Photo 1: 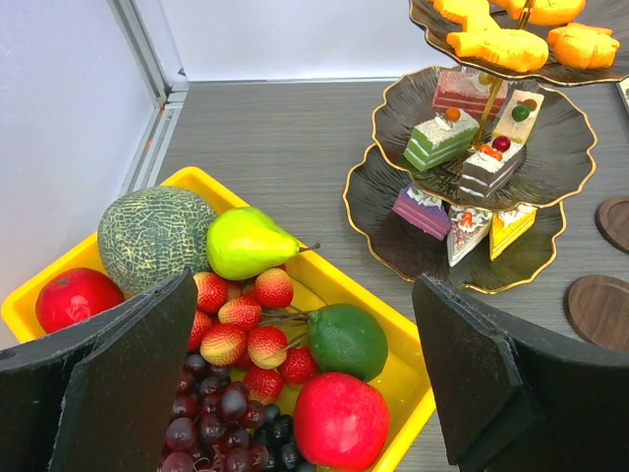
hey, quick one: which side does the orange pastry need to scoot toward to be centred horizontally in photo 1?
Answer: Left.
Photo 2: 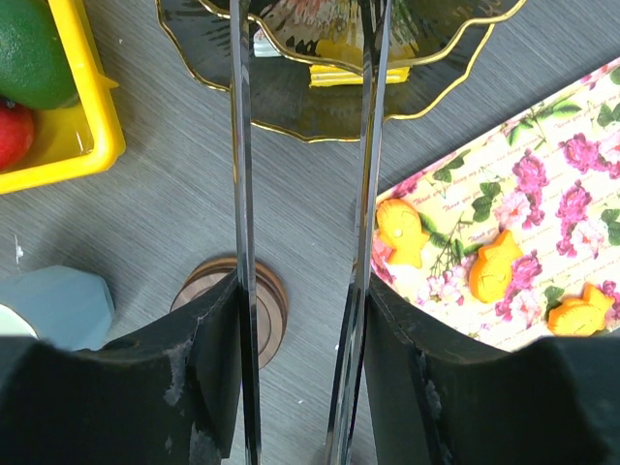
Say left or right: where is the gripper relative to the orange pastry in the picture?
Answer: Left.
